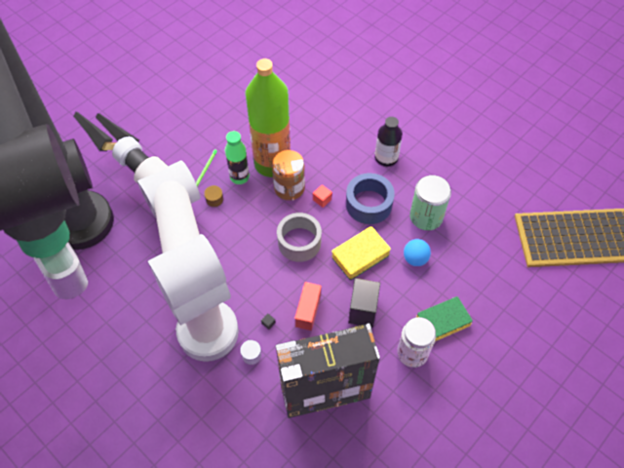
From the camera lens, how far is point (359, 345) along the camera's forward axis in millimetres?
1103

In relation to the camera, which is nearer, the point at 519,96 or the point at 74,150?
the point at 74,150

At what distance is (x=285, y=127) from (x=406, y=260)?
0.384 metres

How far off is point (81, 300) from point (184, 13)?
0.878m

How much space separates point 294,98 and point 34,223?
0.959 m

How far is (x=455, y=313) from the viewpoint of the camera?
133.8 cm

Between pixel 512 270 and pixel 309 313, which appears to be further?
pixel 512 270

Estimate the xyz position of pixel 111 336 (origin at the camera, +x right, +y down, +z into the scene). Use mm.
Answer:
(-401, 206, 1339)

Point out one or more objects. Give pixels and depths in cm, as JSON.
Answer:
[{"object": "jar", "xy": [289, 175], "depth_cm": 142.5}, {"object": "box", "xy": [328, 370], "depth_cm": 108.1}]

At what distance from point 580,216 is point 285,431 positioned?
78.8 centimetres

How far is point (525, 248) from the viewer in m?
1.430

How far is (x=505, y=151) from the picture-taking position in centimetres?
158.2

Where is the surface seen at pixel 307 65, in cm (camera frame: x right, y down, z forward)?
(-1.1, -43.4, 172.8)

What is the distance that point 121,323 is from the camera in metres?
1.354

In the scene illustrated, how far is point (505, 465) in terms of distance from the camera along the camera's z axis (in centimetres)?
121.0

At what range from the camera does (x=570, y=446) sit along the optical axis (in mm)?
1228

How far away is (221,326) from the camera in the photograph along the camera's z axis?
129.0 cm

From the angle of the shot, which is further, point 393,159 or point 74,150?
point 393,159
